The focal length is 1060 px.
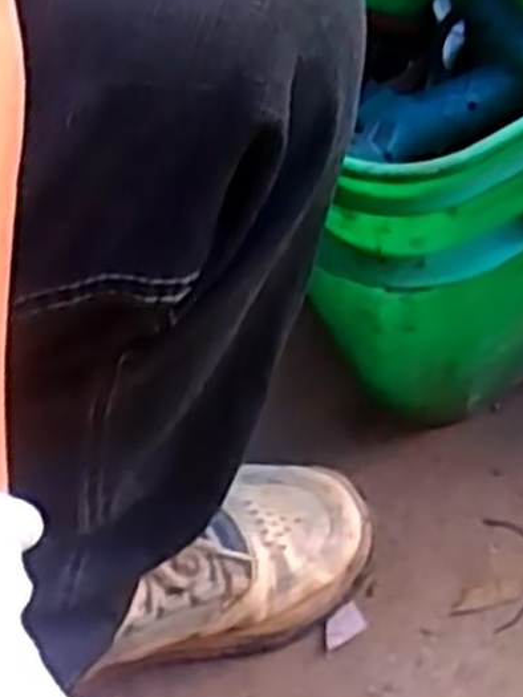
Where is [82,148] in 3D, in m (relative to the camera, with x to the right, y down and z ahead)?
(-0.048, -0.054, 0.288)

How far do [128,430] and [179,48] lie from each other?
16.9cm

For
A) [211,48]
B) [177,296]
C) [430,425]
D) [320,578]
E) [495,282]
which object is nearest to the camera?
[211,48]

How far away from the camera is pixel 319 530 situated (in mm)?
635

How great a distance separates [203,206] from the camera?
0.298 meters

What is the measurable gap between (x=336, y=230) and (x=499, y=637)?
31.4 centimetres

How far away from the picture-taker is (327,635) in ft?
2.129

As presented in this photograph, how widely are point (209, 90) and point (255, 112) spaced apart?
1.4 cm

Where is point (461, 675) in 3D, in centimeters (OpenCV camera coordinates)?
(11.9, 19.4, 63.6)

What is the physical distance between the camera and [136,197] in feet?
0.971

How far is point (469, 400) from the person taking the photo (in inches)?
25.39

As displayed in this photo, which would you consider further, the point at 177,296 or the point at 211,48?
the point at 177,296

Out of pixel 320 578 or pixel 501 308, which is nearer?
pixel 501 308

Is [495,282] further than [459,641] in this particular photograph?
No

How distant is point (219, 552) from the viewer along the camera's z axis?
0.600 metres

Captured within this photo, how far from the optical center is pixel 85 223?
0.300 m

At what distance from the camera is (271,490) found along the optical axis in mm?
647

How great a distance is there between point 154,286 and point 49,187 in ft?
0.134

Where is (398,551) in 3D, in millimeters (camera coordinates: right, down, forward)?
(86, 126, 665)

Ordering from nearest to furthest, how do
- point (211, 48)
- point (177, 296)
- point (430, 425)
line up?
point (211, 48)
point (177, 296)
point (430, 425)

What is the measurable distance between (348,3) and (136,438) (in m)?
0.184

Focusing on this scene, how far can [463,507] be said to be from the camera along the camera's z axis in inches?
26.42

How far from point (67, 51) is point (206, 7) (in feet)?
0.125
